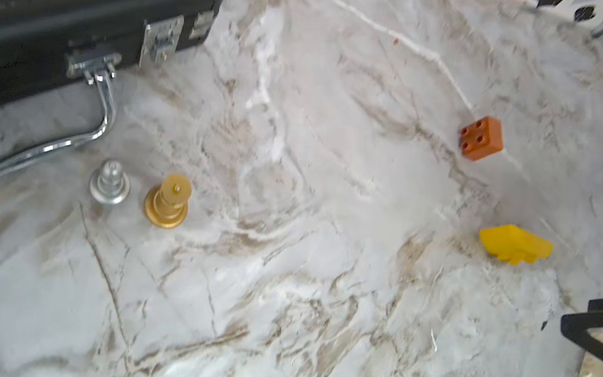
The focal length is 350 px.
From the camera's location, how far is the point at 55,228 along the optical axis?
0.648ft

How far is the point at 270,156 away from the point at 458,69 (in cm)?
28.6

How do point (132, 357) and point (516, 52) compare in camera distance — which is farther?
point (516, 52)

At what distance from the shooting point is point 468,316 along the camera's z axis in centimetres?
36.2

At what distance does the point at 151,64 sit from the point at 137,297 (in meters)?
0.161

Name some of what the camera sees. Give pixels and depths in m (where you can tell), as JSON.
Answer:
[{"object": "silver figurine", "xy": [110, 184], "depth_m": 0.207}, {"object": "gold figurine", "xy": [166, 209]}]

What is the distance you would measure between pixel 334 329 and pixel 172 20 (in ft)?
0.781

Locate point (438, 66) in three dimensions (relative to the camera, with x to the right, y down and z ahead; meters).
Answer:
(0.150, -0.128, 0.443)

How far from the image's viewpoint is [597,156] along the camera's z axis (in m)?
0.580

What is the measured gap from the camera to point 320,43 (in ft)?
1.174

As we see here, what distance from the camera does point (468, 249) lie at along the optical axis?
1.271 feet

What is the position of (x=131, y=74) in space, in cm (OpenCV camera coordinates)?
(-12.5, -7.8, 25.0)

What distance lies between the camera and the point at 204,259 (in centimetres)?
24.2

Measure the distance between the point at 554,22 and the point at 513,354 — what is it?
48.7 cm

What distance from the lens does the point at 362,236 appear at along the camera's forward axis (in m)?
0.321

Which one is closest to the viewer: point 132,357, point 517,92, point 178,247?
point 132,357

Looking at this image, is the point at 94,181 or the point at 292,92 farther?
the point at 292,92

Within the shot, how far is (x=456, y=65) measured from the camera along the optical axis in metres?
0.462
